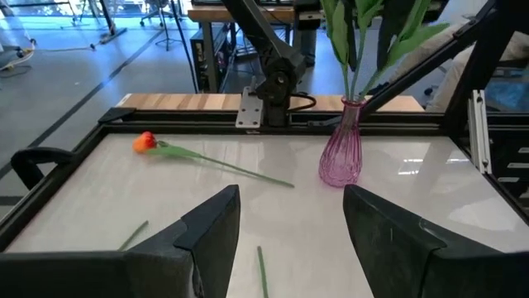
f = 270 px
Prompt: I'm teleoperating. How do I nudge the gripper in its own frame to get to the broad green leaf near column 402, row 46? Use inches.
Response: right 5.5, up 2.5, forward 8.8

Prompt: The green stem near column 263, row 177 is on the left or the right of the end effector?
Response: left

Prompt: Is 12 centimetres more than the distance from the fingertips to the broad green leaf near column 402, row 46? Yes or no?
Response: No

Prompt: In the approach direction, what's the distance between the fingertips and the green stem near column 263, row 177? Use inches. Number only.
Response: 12.6

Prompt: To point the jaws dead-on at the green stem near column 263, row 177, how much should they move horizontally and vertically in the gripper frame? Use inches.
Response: left 0.7, down 5.6

